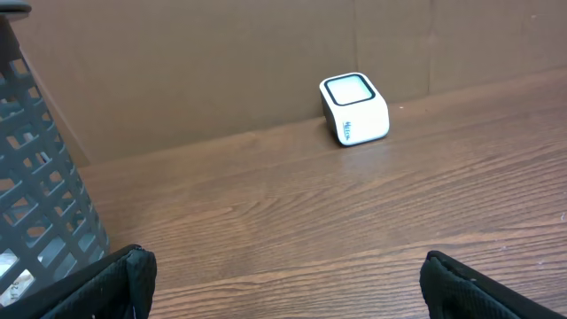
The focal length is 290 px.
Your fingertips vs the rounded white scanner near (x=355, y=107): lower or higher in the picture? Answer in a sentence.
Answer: The fingertips are lower in the picture.
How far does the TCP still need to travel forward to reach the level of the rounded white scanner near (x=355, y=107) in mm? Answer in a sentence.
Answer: Looking down the gripper's axis, the fingertips are behind the rounded white scanner near (x=355, y=107) by 389 mm.
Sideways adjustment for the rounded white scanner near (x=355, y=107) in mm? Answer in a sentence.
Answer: In the left-right direction, the rounded white scanner near (x=355, y=107) is displaced from the claw by 116 mm to the right.
